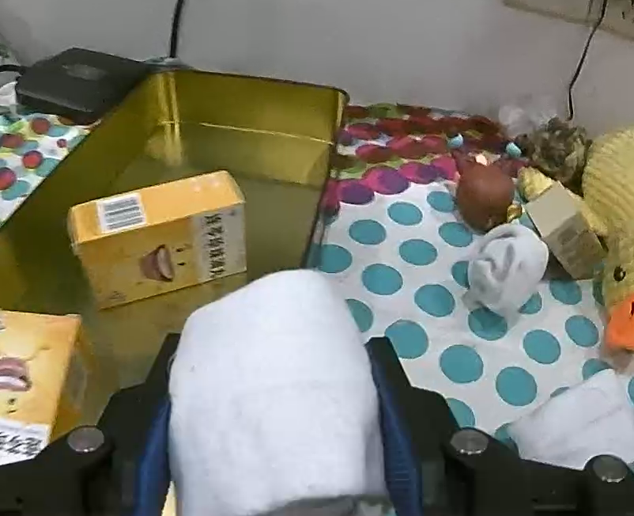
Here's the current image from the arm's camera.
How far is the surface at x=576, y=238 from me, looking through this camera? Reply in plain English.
From where the picture was taken, the surface at x=576, y=238 is about 0.264 m away.

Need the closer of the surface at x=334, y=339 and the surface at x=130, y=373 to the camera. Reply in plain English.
In the comparison between the surface at x=334, y=339 and the surface at x=130, y=373, the closer to the camera is the surface at x=334, y=339.

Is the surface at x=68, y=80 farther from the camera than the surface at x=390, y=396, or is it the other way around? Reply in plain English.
In terms of distance to the camera, between the surface at x=68, y=80 and the surface at x=390, y=396 the larger belongs to the surface at x=68, y=80.

